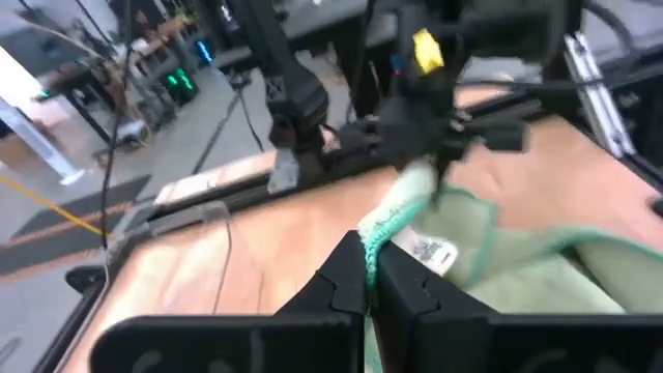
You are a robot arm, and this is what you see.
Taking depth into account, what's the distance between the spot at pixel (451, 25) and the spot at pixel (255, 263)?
0.359 m
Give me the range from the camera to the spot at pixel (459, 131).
0.297 m
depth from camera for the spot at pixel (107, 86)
3.984 m
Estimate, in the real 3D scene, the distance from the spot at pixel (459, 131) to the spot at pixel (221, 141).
3.218 m
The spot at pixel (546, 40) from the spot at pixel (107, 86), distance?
4.859 m
